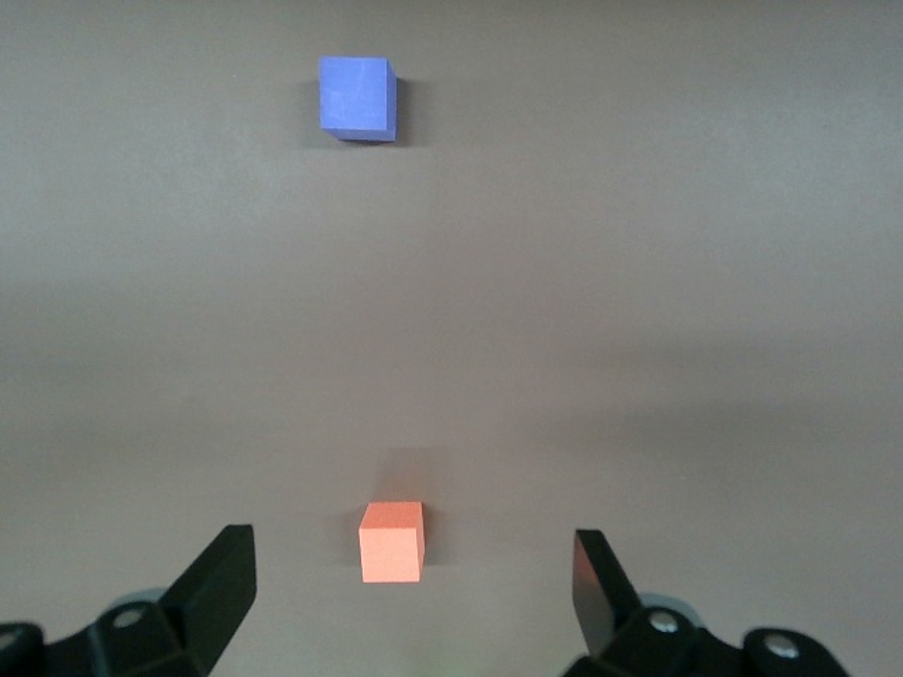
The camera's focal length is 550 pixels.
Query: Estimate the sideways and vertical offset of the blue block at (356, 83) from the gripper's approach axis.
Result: Shift 7.3 centimetres to the left and 24.8 centimetres up.
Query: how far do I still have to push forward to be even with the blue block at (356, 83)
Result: 34.6 centimetres or so.
